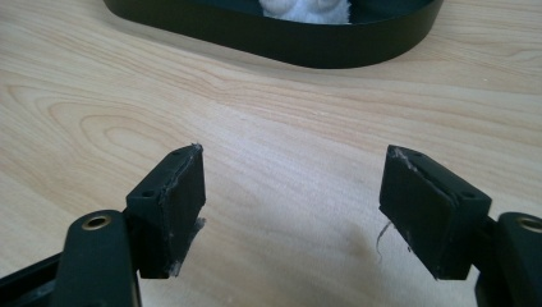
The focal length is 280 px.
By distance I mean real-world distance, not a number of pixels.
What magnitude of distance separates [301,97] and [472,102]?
0.09m

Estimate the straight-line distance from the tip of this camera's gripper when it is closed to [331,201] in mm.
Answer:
29

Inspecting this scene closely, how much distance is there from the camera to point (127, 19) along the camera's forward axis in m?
0.23

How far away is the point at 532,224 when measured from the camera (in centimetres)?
6.2

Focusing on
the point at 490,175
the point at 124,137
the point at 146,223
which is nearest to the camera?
the point at 146,223

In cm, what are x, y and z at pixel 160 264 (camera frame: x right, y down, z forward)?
(-2.8, 2.8, 7.0)

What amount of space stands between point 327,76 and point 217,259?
0.12 m

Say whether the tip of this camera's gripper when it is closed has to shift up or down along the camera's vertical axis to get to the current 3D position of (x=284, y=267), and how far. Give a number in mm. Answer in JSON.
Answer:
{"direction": "down", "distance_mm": 40}

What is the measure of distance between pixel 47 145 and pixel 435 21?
0.860ft

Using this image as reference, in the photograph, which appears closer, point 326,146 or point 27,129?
point 326,146

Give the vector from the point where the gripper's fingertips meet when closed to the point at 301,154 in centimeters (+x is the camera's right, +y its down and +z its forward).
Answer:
(0.7, -0.6, 3.0)

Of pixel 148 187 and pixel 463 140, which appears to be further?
pixel 463 140

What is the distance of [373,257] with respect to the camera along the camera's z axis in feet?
0.37

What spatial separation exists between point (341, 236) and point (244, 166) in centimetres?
5.7

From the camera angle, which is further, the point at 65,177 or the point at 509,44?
the point at 509,44

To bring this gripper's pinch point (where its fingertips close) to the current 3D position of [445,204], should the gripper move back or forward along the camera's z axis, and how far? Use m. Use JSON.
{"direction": "back", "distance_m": 0.045}

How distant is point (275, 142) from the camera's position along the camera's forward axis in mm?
147

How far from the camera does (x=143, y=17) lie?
0.21 meters

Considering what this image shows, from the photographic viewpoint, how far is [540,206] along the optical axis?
118 mm

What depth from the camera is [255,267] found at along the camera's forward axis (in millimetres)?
114

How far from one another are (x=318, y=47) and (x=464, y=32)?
0.10 metres

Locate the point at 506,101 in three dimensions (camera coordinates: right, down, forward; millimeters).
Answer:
(128, -28, 150)

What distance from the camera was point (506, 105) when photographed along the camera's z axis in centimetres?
14.8

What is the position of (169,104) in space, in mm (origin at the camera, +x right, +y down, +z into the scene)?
(-62, -30, 170)

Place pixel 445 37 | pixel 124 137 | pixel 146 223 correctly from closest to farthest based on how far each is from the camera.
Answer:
pixel 146 223 → pixel 124 137 → pixel 445 37

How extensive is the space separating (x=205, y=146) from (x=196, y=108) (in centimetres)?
3.0

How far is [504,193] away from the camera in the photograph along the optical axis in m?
0.12
